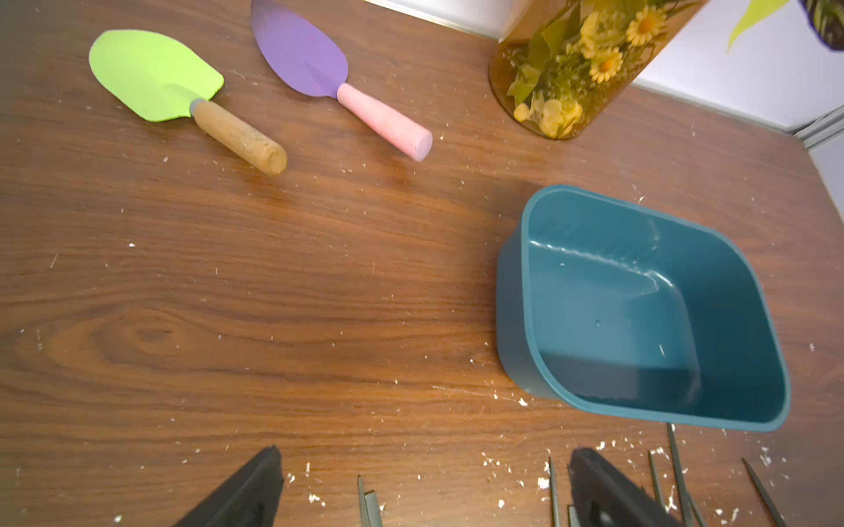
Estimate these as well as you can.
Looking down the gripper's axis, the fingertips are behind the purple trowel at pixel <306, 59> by 29 centimetres.
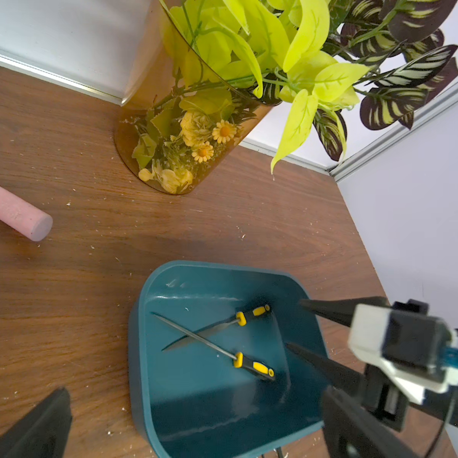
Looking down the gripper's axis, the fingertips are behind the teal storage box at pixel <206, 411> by 11 centimetres.
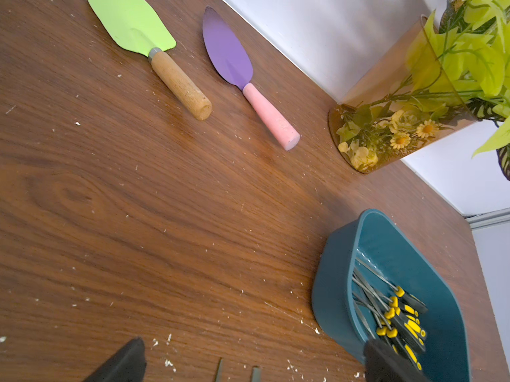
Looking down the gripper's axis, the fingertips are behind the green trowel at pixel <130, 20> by 26 centimetres.
